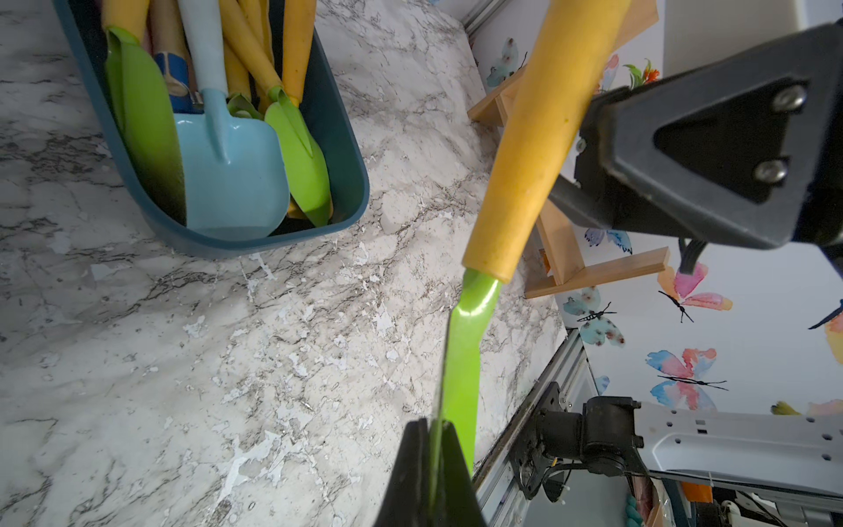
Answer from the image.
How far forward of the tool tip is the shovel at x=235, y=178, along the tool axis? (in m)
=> 0.150 m
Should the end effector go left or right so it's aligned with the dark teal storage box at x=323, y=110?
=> Left
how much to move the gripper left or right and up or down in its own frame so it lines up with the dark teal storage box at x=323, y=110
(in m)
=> Left 0.097 m / up 0.087 m
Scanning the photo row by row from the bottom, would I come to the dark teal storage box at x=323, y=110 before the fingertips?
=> No
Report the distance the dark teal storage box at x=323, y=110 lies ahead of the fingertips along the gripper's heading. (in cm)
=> 25.4 cm
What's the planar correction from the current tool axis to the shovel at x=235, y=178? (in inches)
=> Left 5.2 in / up 1.9 in
